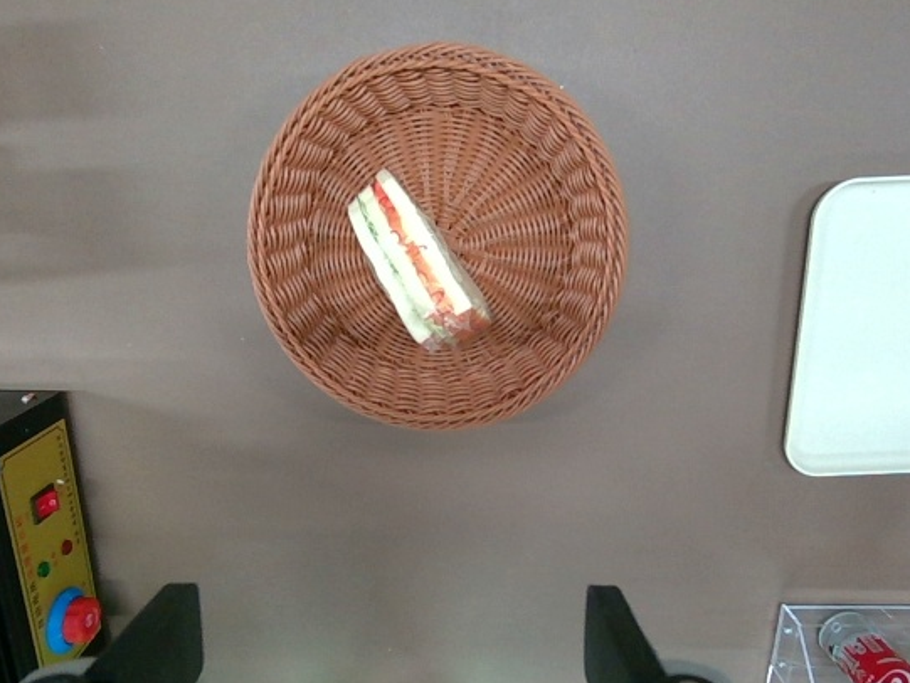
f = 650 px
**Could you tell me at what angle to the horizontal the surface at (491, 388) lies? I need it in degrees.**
approximately 53°

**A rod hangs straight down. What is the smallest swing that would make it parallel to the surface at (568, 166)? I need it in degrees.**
approximately 26°

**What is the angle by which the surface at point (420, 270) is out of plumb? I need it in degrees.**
approximately 48°

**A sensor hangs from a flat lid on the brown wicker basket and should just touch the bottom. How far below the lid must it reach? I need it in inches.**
approximately 1.7 in

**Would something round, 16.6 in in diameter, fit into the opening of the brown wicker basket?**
no

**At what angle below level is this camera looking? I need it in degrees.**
approximately 76°

